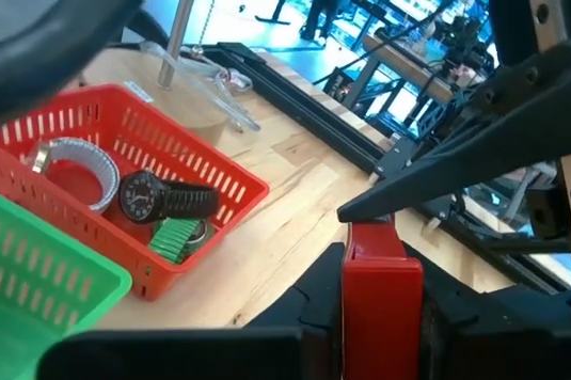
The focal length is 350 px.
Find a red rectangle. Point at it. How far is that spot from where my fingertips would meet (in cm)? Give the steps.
Where the fingertips would meet: at (369, 255), depth ≈ 11.0 cm
Red rectangle: at (382, 280), depth ≈ 7.0 cm
Forward = object depth - fingertip depth = 7.0 - 11.0 = -4.0 cm
Right of the fingertips ≈ -0.1 cm
Down from the fingertips ≈ -0.2 cm
Total distance = √(forward² + right² + down²) = √((-4.0)² + (-0.1)² + (-0.2)²) = 4.0 cm
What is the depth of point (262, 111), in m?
0.50
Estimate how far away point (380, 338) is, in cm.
7.2
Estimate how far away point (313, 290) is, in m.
0.07
